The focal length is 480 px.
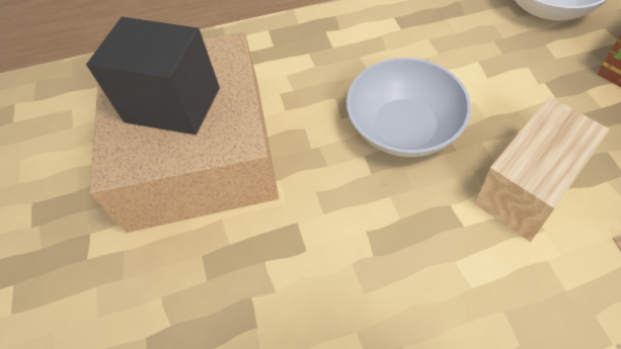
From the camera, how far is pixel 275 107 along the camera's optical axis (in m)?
0.483

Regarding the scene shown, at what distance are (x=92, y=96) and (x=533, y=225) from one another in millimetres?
436

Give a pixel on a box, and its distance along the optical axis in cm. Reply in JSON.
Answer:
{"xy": [156, 74], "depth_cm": 33.1}

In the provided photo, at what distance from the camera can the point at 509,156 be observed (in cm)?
36.0

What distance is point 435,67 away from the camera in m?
0.450

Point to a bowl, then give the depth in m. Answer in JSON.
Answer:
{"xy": [408, 106], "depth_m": 0.465}

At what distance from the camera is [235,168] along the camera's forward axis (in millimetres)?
374

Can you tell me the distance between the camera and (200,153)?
375 mm

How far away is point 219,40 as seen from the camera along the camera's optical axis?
0.441m

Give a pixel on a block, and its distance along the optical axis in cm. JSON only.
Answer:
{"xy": [539, 167], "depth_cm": 35.2}

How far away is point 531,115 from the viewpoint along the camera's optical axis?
17.78 inches

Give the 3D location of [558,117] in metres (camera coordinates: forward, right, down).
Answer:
(0.375, 0.205, -0.047)

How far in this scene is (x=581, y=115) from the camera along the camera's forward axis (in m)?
0.374

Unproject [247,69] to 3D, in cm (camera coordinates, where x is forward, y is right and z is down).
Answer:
(41.9, -5.4, -9.2)
